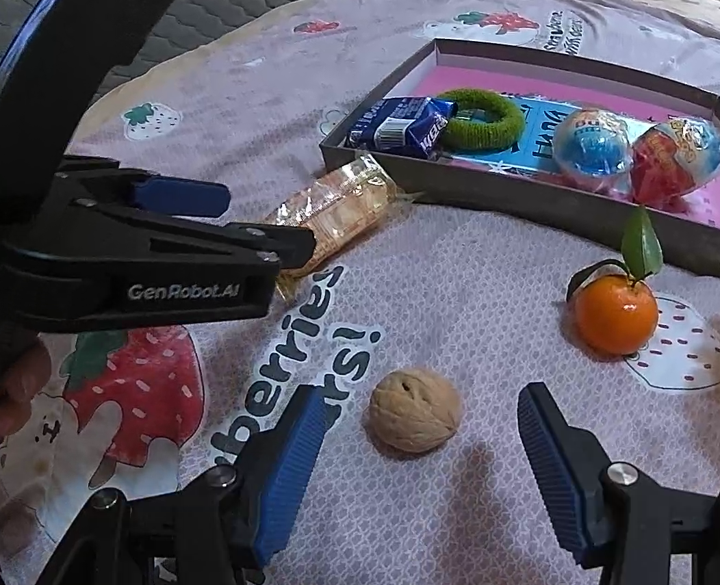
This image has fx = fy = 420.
In terms of distance to the camera, between the spot at [523, 82] and the spot at [330, 319] the larger belongs to the spot at [523, 82].
The nearer to the camera, of the spot at [573, 304] and the spot at [513, 224], is the spot at [573, 304].
The spot at [151, 311] has a depth from the camera of 10 cm.
The distance from the camera to the spot at [583, 131] is 21 cm.
Between the spot at [151, 311] and the spot at [330, 319], the distance is 12 cm.
The distance from the spot at [523, 82] to the spot at [583, 131] is 18 cm.
From the look of it, the spot at [124, 498] is 7 cm from the camera.
The estimated distance from the spot at [513, 224] to the spot at [573, 304] is 7 cm.
